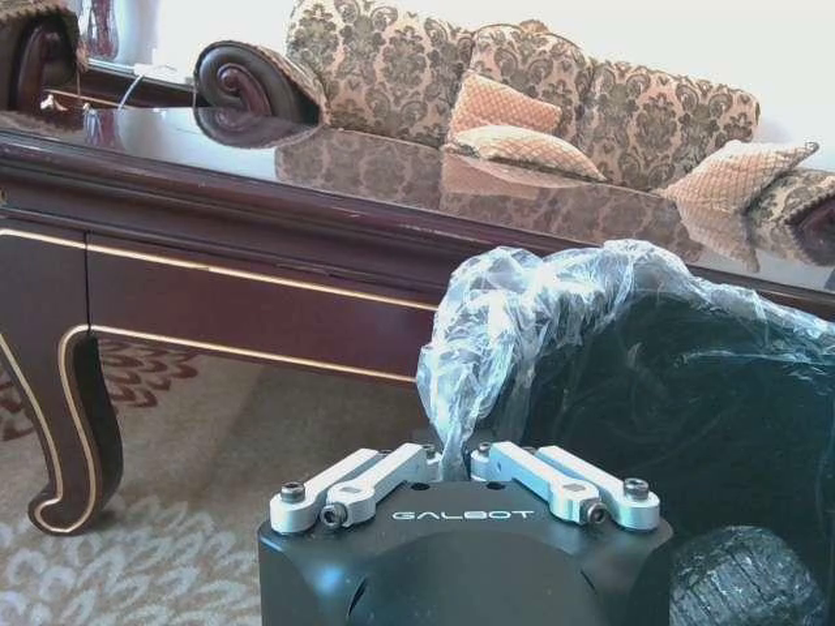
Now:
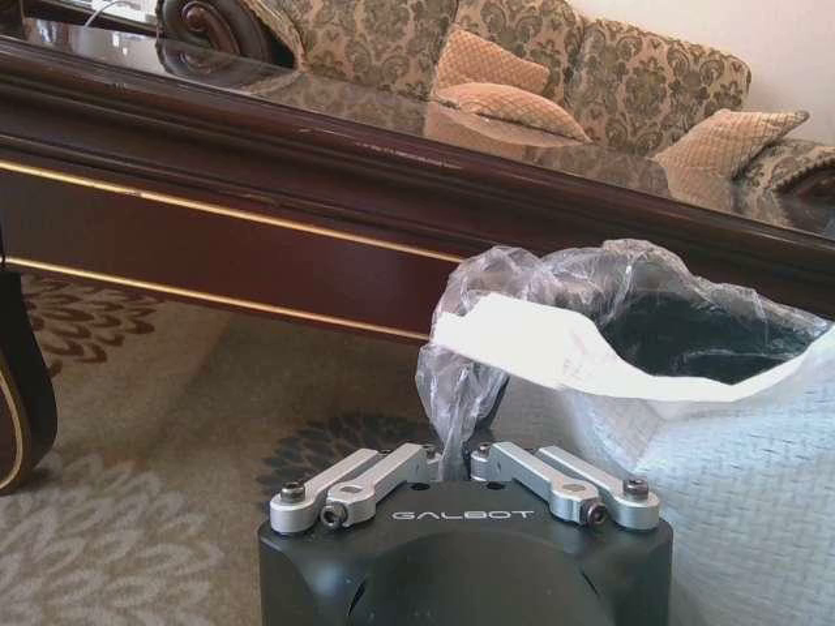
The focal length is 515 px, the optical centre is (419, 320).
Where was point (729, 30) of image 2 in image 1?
[736, 64]
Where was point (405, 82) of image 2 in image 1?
[423, 125]
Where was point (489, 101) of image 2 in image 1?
[505, 144]
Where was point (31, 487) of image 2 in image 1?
[100, 527]
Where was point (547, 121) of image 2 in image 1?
[561, 161]
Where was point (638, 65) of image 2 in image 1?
[648, 102]
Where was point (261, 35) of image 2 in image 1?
[289, 89]
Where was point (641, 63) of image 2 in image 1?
[650, 99]
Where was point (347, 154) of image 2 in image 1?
[391, 233]
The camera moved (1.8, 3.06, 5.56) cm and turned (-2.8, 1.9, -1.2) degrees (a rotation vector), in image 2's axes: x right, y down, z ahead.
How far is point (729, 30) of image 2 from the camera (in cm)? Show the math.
Match in image 1: (736, 64)
Lens distortion: small
Corrected for the turn = (736, 64) rotated by (2.8, -1.9, 1.2) degrees = (726, 44)
Parallax in y = 44 - 30 = 14 px
Pixels from centre = 44 - 320 = -276 px
Depth = (focal length * move down - pixels from centre * move ahead) / parallax = (515 * 3.06 - (-276) * 5.56) / 14 = (1575.9 - (-1534.56)) / 14 = 3110.46 / 14 = 222.2 cm
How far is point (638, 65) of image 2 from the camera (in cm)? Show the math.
Match in image 1: (648, 102)
Lens distortion: small
Corrected for the turn = (648, 102) rotated by (2.8, -1.9, 1.2) degrees = (637, 80)
Parallax in y = 80 - 65 = 15 px
Pixels from centre = 80 - 320 = -240 px
Depth = (focal length * move down - pixels from centre * move ahead) / parallax = (515 * 3.06 - (-240) * 5.56) / 15 = (1575.9 - (-1334.4)) / 15 = 2910.3 / 15 = 194.0 cm
